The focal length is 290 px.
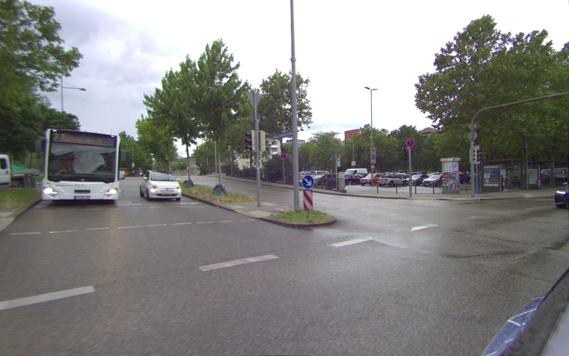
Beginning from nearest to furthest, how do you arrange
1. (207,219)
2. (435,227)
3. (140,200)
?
(435,227) < (207,219) < (140,200)

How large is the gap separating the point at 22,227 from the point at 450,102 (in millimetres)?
25595

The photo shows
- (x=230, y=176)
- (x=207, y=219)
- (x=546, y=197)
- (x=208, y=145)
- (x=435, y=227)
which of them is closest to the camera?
(x=435, y=227)

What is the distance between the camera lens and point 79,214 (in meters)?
9.64

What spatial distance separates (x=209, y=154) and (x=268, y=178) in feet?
101

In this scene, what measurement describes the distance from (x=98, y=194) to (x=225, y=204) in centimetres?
505

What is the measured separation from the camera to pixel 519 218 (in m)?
9.74

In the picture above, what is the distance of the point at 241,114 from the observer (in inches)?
618

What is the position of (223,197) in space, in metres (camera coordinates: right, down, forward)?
(-2.91, 1.11, 14.83)

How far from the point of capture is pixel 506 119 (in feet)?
69.0

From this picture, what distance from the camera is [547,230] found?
7.90 metres

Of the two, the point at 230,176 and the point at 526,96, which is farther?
the point at 230,176

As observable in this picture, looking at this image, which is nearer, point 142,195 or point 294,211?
point 294,211

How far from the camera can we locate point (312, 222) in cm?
865

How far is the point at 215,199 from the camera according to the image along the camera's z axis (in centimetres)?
1463

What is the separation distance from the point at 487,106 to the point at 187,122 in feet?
65.1

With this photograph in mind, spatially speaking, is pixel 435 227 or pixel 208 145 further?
pixel 208 145

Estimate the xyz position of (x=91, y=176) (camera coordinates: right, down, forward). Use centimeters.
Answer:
(-748, 8, 1162)

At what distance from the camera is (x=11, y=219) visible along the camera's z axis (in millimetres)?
7970

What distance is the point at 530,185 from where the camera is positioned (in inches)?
1086

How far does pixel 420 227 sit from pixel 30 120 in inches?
1305

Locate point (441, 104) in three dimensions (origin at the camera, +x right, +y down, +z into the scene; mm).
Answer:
(13664, -5752, 24999)

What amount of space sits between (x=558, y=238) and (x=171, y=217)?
10.4m
